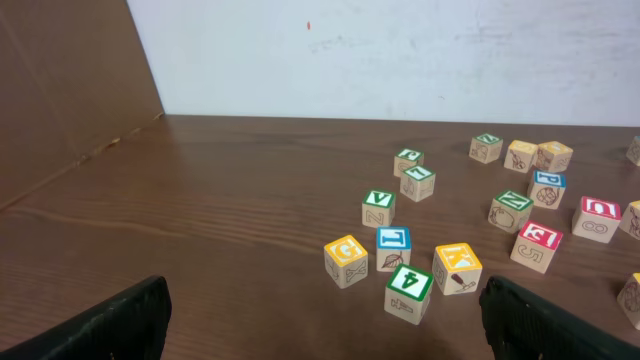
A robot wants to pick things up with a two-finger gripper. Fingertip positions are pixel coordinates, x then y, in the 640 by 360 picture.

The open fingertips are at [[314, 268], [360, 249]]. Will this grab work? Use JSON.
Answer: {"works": true}

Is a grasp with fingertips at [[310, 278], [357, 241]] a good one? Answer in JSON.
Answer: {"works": true}

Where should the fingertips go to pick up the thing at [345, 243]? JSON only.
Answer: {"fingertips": [[321, 246], [375, 294]]}

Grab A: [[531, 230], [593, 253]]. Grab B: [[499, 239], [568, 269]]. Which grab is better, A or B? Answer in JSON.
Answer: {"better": "B", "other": "misses"}

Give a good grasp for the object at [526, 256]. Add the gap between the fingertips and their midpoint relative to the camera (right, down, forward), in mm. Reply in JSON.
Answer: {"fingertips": [[504, 240], [565, 266]], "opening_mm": 52, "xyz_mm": [198, 68, 304]}

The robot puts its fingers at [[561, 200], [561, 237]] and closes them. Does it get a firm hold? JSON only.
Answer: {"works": false, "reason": "slips"}

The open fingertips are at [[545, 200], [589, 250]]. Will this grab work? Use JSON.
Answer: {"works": false, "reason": "slips"}

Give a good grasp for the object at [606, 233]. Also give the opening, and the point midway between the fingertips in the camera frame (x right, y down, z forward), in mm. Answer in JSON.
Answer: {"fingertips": [[560, 216], [625, 234]], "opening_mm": 53, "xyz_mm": [274, 46, 328]}

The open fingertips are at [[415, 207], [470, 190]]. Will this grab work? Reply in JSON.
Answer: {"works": false, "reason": "misses"}

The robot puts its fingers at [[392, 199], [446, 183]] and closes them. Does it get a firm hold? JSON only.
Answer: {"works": true}

